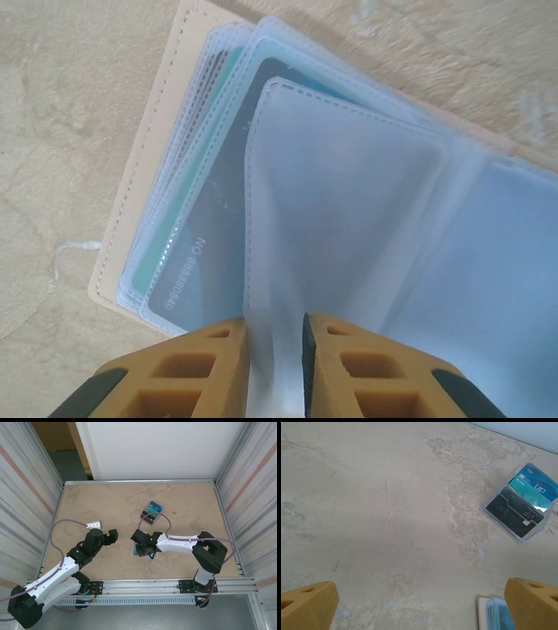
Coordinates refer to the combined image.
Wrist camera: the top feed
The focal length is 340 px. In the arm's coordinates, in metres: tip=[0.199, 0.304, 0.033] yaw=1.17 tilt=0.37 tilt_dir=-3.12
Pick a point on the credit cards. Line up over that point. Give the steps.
Credit cards: pixel (214, 229)
Where the gripper would land: (287, 307)
Error right in the picture ~ -0.024 m
Error up in the picture ~ 0.024 m
Picture right, in the arm's axes = (cos(yaw), sin(yaw)) = (cos(1.17), sin(1.17)) = (0.390, 0.921)
Picture up, in the arm's axes = (-sin(yaw), cos(yaw)) = (-0.921, 0.390)
Move = error right * picture right + error up * picture up = -0.024 * (0.390, 0.921) + 0.024 * (-0.921, 0.390) = (-0.031, -0.013) m
Target = tip + move = (0.199, 0.304) + (-0.031, -0.013) = (0.168, 0.291) m
Distance to move = sqrt((-0.031)**2 + (-0.013)**2) = 0.034 m
Lined up to begin with (within 0.02 m)? 0.034 >= 0.02, so no
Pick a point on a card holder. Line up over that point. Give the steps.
Card holder: pixel (143, 183)
Where the gripper would land: (287, 307)
Error right in the picture ~ -0.050 m
Error up in the picture ~ 0.039 m
Picture right, in the arm's axes = (cos(yaw), sin(yaw)) = (cos(1.17), sin(1.17)) = (0.390, 0.921)
Picture up, in the arm's axes = (-sin(yaw), cos(yaw)) = (-0.921, 0.390)
Move = error right * picture right + error up * picture up = -0.050 * (0.390, 0.921) + 0.039 * (-0.921, 0.390) = (-0.055, -0.031) m
Target = tip + move = (0.199, 0.304) + (-0.055, -0.031) = (0.144, 0.273) m
Distance to move = sqrt((-0.055)**2 + (-0.031)**2) = 0.063 m
Lined up to begin with (within 0.02 m)? 0.063 >= 0.02, so no
